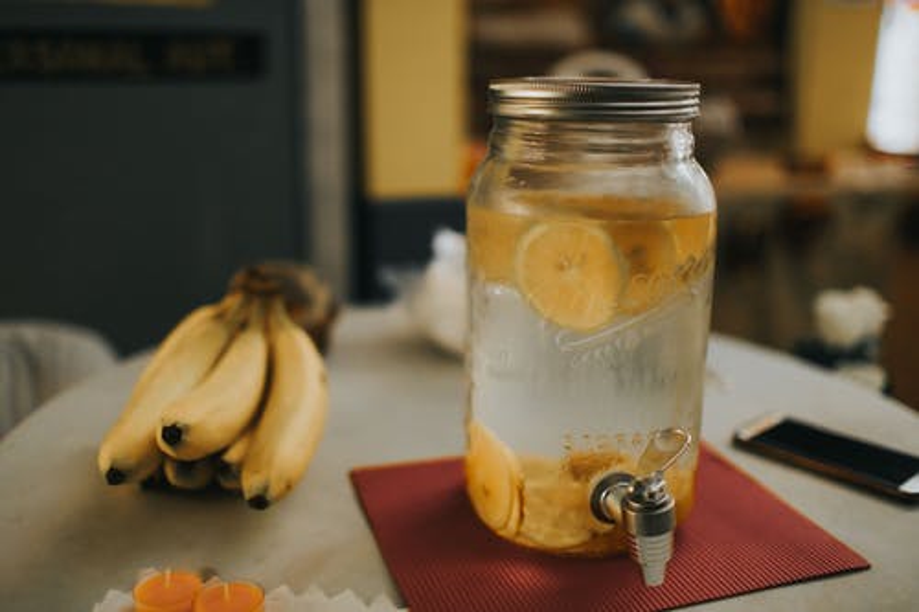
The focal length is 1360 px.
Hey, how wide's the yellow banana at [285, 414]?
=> I'd estimate 37 mm.
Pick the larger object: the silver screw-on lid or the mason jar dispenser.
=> It's the mason jar dispenser.
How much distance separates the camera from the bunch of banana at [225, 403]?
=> 820 mm or so.
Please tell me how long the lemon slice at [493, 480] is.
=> I make the lemon slice at [493, 480] about 68 mm.
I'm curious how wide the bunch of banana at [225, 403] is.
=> It measures about 152 mm.
